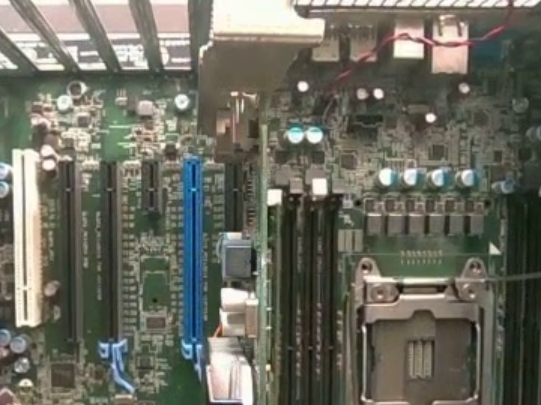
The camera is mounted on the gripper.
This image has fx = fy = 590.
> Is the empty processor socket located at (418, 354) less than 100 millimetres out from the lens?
No
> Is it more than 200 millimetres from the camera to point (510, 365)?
Yes
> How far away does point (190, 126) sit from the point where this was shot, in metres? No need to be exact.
I'd estimate 0.30 metres.
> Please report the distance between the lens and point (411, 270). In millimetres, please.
Roughly 308 millimetres from the viewpoint.
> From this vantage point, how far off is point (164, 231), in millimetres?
295 millimetres, roughly.
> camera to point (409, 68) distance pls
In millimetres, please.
It's 299 millimetres away.
